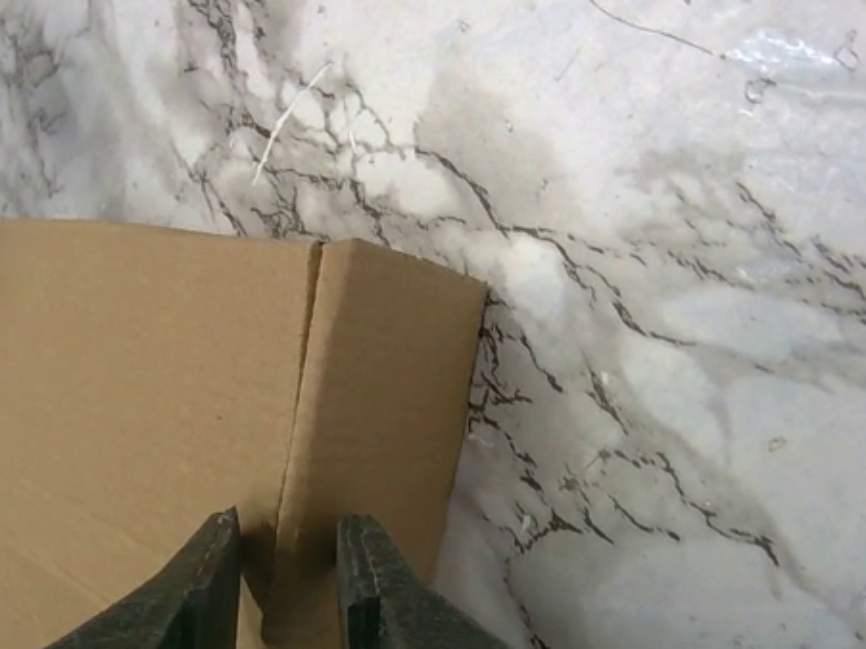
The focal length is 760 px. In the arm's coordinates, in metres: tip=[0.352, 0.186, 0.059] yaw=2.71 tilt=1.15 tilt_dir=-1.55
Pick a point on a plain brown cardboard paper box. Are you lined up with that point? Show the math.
Plain brown cardboard paper box: pixel (141, 381)
Spot straight below the gripper: (291, 526)
Offset right in the picture ≈ -0.042 m
Offset up in the picture ≈ 0.032 m
Picture right, in the arm's axes = (cos(yaw), sin(yaw)) = (cos(2.71), sin(2.71)) = (-0.908, 0.418)
Picture up, in the arm's axes = (-sin(yaw), cos(yaw)) = (-0.418, -0.908)
Move = offset right × picture right + offset up × picture up = -0.042 × (-0.908, 0.418) + 0.032 × (-0.418, -0.908) = (0.025, -0.047) m
Goal = tip + move = (0.352, 0.186) + (0.025, -0.047) = (0.377, 0.139) m
Length of the move = √(0.025² + (-0.047)²) = 0.053 m
Lined up (within 0.02 m)? 0.053 ≥ 0.02, so no
